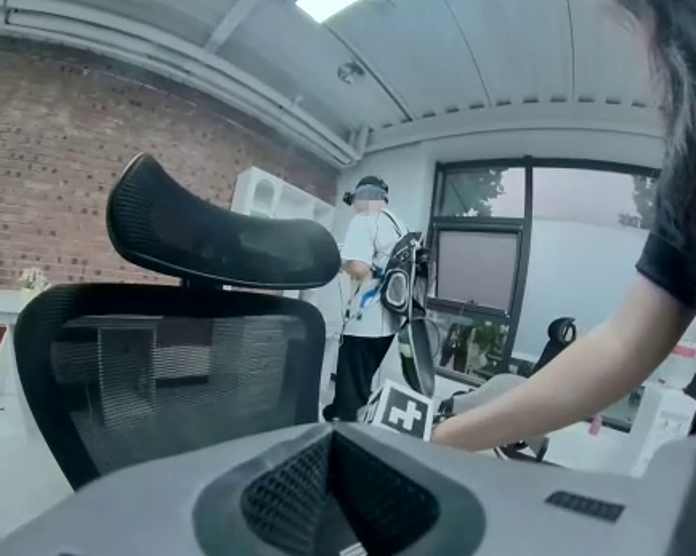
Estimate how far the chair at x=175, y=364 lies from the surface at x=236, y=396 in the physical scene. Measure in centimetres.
My estimate is 12.6 centimetres.
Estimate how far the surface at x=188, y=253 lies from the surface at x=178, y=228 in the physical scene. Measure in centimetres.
My estimate is 3.0 centimetres.
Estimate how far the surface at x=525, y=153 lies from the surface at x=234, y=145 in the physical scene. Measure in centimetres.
My estimate is 255.6 centimetres.
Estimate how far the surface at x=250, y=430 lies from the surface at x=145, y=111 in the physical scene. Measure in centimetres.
My estimate is 219.7 centimetres.
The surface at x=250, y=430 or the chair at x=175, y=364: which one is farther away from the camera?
Looks like the surface at x=250, y=430.
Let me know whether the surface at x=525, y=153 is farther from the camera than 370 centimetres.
no
